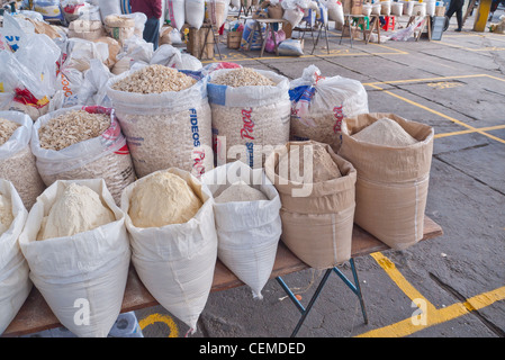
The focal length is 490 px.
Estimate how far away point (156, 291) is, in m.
1.696
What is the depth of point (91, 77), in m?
2.584
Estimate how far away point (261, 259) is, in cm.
179.2
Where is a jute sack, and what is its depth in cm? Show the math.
Position in the image: (389, 180)
Opposite edges: (378, 113), (402, 249)
Size in pixels = √((402 − 378)² + (249 − 113)²) = 138 px
Real size ≈ 54.0 cm
Distance from the camera = focal length × real size ÷ size in pixels = 490 × 54.0 ÷ 138 = 191.7 cm
